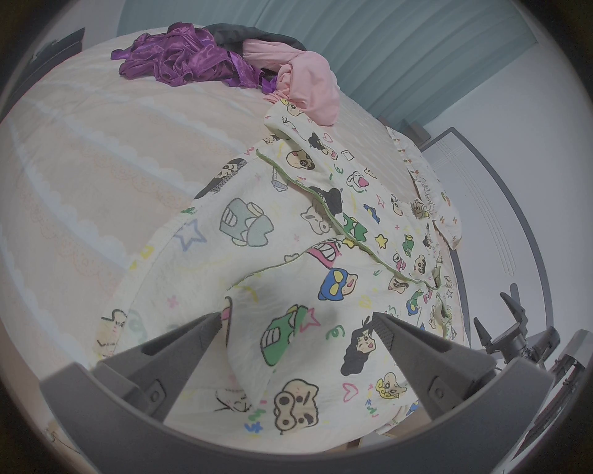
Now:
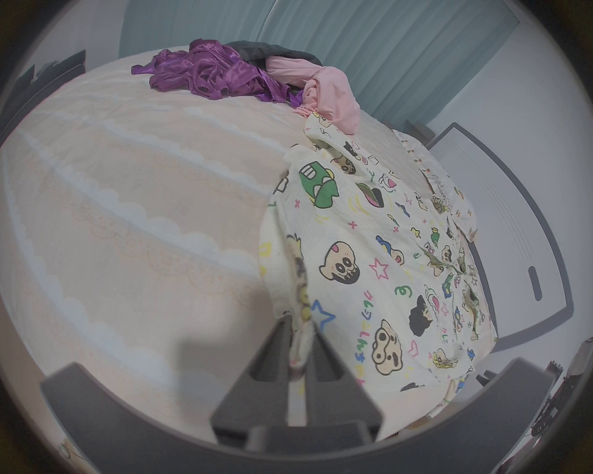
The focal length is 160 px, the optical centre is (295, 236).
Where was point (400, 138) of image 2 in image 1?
[393, 136]
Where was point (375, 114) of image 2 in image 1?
[370, 109]
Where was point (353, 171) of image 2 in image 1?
[312, 166]
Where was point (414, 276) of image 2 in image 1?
[366, 293]
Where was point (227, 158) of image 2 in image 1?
[160, 153]
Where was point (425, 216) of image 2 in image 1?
[399, 222]
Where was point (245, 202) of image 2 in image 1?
[162, 203]
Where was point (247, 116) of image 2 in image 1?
[201, 104]
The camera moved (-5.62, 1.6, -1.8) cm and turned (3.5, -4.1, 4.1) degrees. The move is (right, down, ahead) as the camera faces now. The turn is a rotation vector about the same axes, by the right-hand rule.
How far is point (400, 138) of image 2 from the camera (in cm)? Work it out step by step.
Same point in image 1: (393, 136)
Lens distortion: too large to triangulate
Depth ~ 78.4 cm
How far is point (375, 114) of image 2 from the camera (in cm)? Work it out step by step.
Same point in image 1: (370, 109)
Lens distortion: too large to triangulate
Depth ~ 115.4 cm
